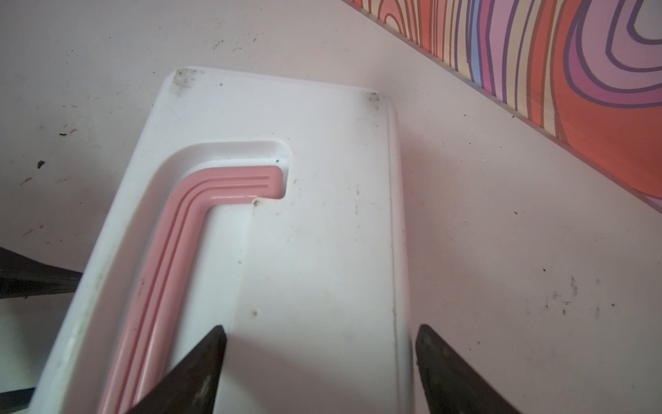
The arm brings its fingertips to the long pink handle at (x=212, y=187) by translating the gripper five centimetres left, four centimetres up and five centimetres forward.
